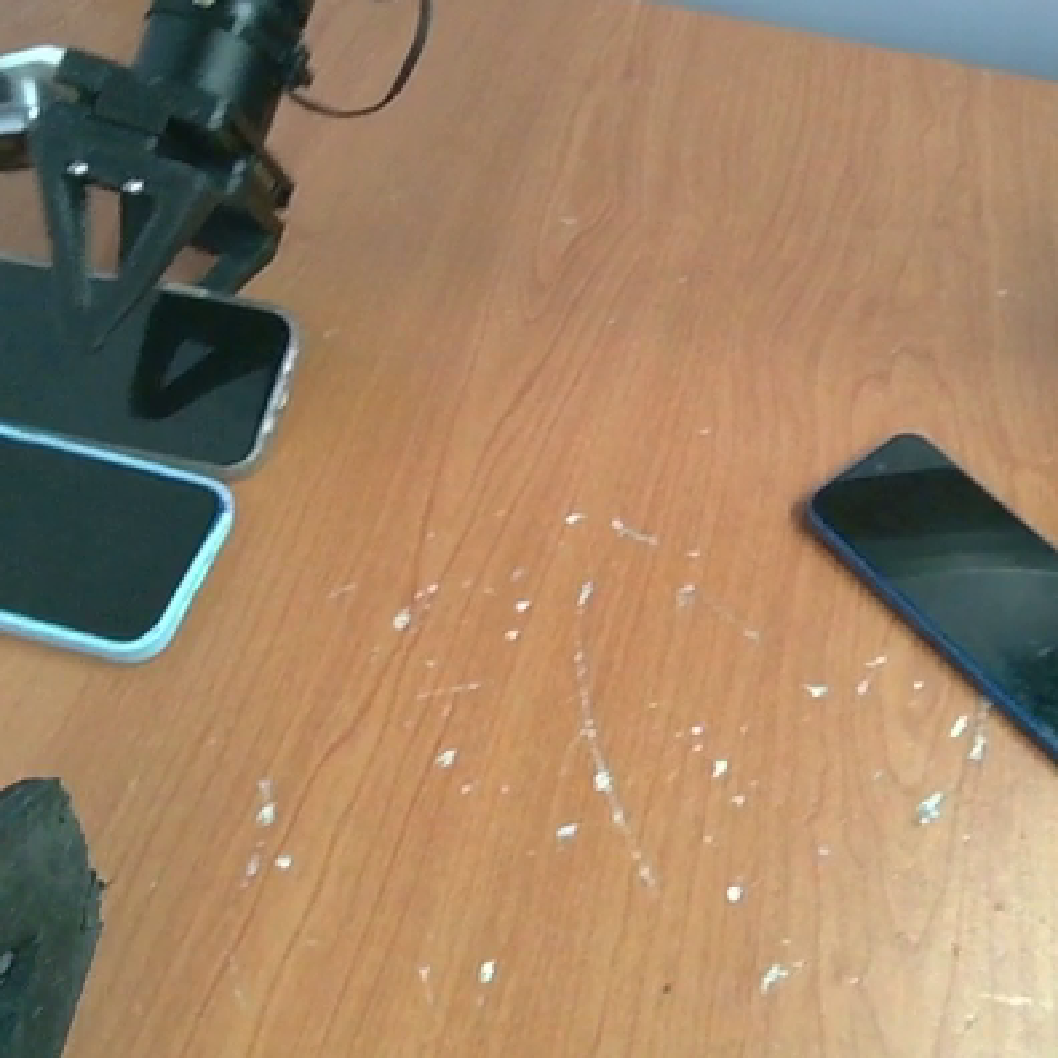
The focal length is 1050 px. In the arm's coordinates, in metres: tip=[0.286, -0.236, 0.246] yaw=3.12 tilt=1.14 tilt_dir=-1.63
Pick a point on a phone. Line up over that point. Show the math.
Phone: at (1000, 605)
Where the gripper would land: below the picture
Error right in the picture ≈ 0.178 m
Error up in the picture ≈ 0.183 m
Picture right, in the arm's axes = (cos(yaw), sin(yaw)) = (cos(3.12), sin(3.12)) = (-1.000, 0.022)
Picture up, in the arm's axes = (-sin(yaw), cos(yaw)) = (-0.022, -1.000)
Move = error right · picture right + error up · picture up = 0.178 · (-1.000, 0.022) + 0.183 · (-0.022, -1.000) = (-0.182, -0.179) m
New position = tip + move = (0.286, -0.236) + (-0.182, -0.179) = (0.104, -0.415) m
Length of the move = √((-0.182)² + (-0.179)²) = 0.255 m
Lined up to begin with (within 0.02 m)? 0.255 ≥ 0.02, so no
